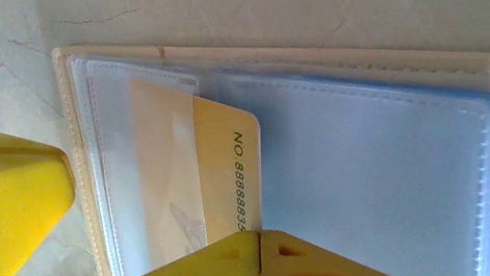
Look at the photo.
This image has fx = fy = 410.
The lateral offset of the yellowish-tan card at (197,145) from the gripper fingertips is 17 millimeters left.
To point right at the yellowish-tan card at (197,145), the image-frame shift for the gripper is up.
Moving straight along its axis, the tool tip reaches the level of the yellowish-tan card at (197,145) after 26 millimeters.
